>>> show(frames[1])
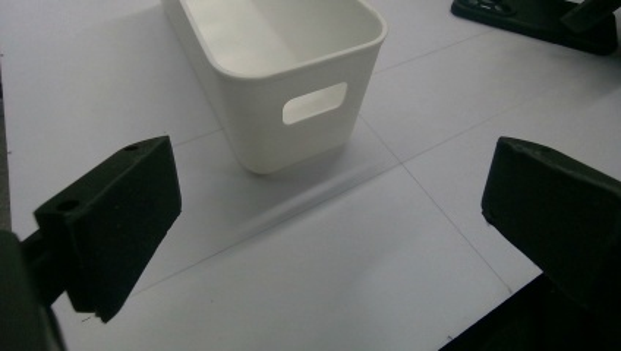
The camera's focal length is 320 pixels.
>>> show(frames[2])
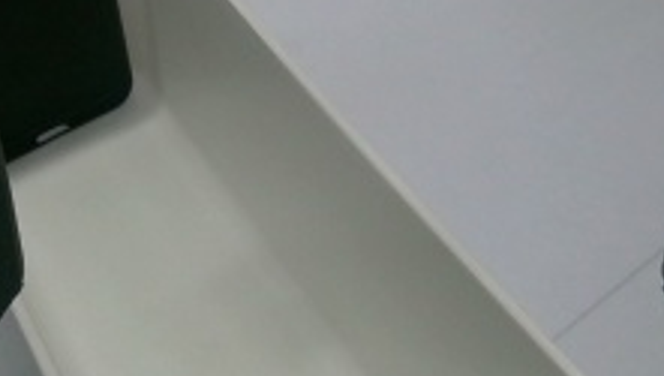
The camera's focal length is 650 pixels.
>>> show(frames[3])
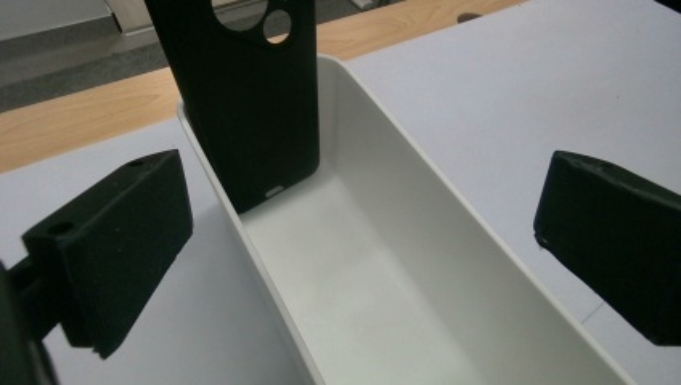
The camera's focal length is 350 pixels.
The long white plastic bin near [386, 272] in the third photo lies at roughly 23 cm from the camera.
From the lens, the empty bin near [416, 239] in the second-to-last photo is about 17 cm away.
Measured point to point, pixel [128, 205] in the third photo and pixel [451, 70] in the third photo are 37 cm apart.
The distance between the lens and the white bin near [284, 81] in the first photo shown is 15 cm.
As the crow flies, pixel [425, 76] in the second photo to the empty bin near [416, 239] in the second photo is 18 cm.
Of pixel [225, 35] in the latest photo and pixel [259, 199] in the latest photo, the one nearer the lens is pixel [225, 35] in the latest photo.
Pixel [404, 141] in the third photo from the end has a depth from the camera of 25 cm.
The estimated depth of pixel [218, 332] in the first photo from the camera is 17 cm.
